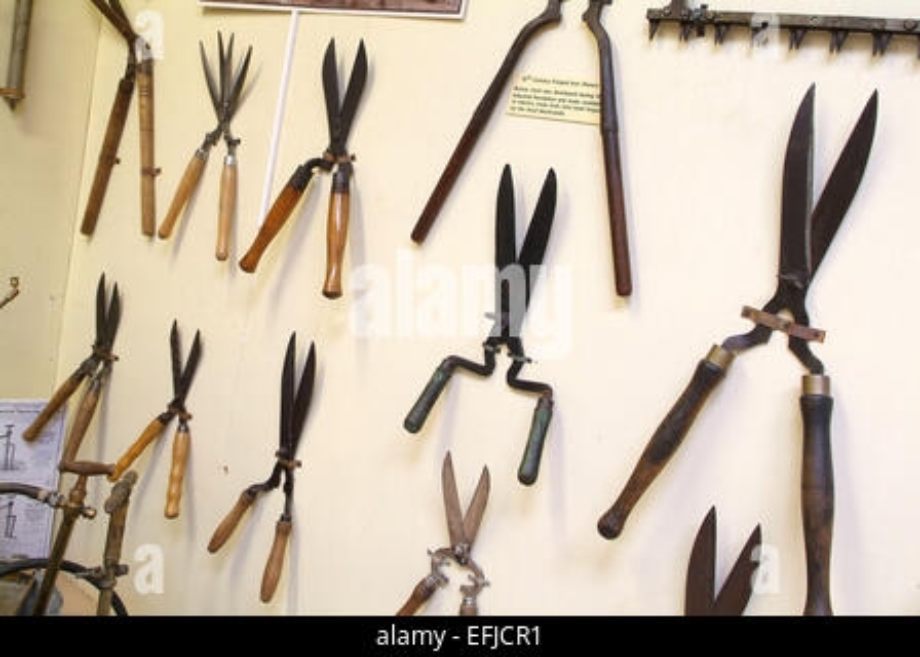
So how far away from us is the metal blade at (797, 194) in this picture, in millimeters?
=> 1228 mm.
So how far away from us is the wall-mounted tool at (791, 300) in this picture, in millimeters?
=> 1233 mm.
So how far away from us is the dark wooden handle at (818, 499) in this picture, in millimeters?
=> 1159 mm.
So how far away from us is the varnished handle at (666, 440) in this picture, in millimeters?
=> 1229 mm.
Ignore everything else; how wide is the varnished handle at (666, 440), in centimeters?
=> 3.1 cm.
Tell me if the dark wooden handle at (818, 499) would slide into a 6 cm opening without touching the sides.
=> Yes.
